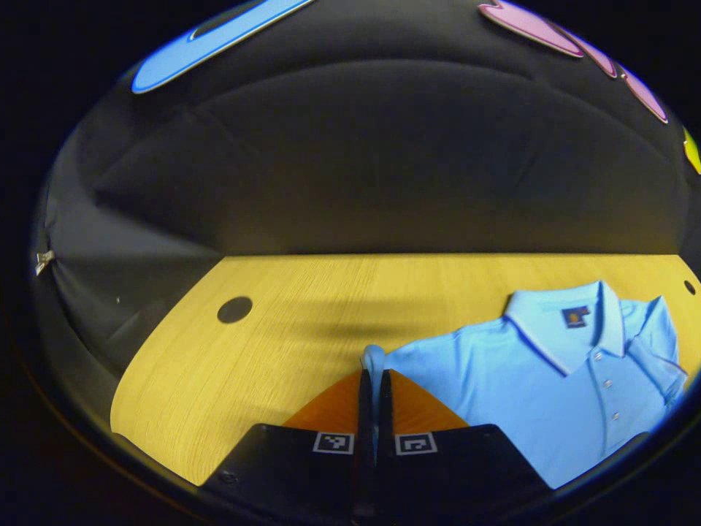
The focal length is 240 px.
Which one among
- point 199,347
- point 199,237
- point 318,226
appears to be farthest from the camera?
point 199,237

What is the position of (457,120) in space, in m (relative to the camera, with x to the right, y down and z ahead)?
(0.081, -0.134, 0.144)

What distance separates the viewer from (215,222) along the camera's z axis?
299mm

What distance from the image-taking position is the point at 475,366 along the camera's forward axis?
159mm

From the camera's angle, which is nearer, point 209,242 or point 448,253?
point 448,253

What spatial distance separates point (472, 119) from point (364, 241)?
7.85 inches

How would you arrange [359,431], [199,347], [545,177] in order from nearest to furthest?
[359,431], [545,177], [199,347]

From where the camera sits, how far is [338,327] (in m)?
0.217

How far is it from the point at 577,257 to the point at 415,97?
33.5cm

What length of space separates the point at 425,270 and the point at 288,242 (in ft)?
0.603

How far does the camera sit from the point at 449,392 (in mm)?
144

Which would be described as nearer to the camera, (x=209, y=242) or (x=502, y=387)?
(x=502, y=387)

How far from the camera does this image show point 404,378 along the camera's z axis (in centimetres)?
12.5

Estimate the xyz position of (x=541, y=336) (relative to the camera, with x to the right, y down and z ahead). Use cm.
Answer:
(17.7, 7.9, 15.8)

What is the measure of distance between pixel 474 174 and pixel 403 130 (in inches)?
3.16

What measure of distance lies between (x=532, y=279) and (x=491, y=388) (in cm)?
17.0

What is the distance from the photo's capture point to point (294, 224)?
11.19 inches

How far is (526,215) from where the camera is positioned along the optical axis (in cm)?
20.4

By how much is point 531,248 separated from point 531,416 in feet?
0.787

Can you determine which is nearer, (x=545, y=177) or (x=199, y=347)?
(x=545, y=177)

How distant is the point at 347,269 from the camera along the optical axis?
0.958 ft

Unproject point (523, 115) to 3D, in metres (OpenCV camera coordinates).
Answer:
(0.137, -0.145, 0.118)

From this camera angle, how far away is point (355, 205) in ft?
0.803
